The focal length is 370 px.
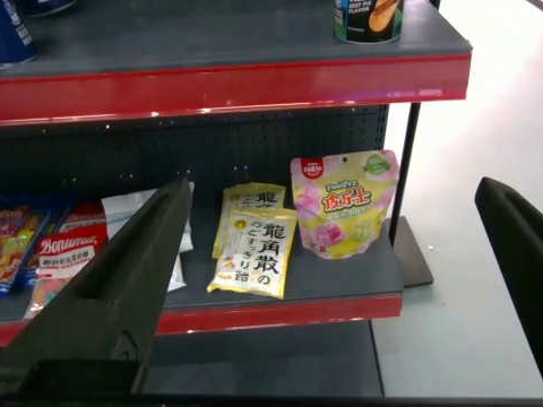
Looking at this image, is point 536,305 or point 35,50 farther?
point 35,50

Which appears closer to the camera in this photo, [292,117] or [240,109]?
[240,109]

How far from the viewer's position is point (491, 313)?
1.122 m

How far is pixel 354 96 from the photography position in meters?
0.332

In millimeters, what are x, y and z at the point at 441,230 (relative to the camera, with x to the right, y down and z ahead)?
(650, 102, 1365)

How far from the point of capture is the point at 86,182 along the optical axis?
0.826 meters

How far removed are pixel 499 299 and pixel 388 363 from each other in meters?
0.443

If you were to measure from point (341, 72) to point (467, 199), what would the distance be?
53.12 inches

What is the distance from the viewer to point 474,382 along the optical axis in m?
0.995

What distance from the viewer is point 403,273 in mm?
1230

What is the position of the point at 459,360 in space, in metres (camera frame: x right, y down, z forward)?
(0.550, 0.458, 1.037)

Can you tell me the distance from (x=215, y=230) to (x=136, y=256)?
66.8 cm

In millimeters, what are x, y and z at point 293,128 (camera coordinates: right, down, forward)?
(45, -149, 736)

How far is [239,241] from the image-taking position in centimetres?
69.5

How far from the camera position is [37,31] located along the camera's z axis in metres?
0.431

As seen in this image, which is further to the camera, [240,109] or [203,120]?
[203,120]

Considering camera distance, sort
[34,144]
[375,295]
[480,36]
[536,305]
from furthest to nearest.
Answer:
[480,36]
[34,144]
[375,295]
[536,305]

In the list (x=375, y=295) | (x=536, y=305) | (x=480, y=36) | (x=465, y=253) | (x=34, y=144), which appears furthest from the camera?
(x=480, y=36)

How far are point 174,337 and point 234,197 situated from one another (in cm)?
47.6

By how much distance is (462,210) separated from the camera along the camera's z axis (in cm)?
141.5

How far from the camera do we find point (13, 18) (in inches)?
13.48

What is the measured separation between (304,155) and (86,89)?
50.2 centimetres

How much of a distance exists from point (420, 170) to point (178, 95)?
57.06 inches
